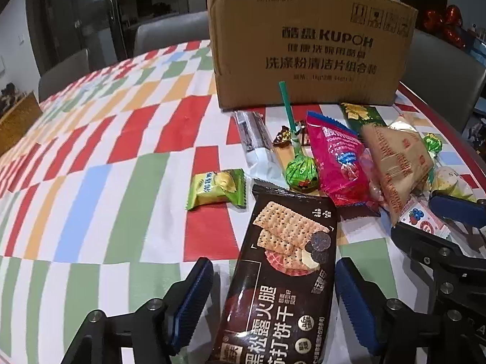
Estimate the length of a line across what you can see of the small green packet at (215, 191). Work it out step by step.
True span ~ 2.3 cm
Edges: (214, 171), (216, 204)
Span in pixels = sqrt((216 - 214)**2 + (204 - 171)**2) = 33 px
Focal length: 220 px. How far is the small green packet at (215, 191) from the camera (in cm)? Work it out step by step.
Depth = focal length * true span / span in pixels = 220 * 2.3 / 33 = 15.3 cm
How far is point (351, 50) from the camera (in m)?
0.19
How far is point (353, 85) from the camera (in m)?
0.23
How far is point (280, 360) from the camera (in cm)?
8.3
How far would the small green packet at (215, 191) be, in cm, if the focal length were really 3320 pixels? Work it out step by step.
Depth = focal length * true span / span in pixels = 3320 * 2.3 / 33 = 231.4 cm
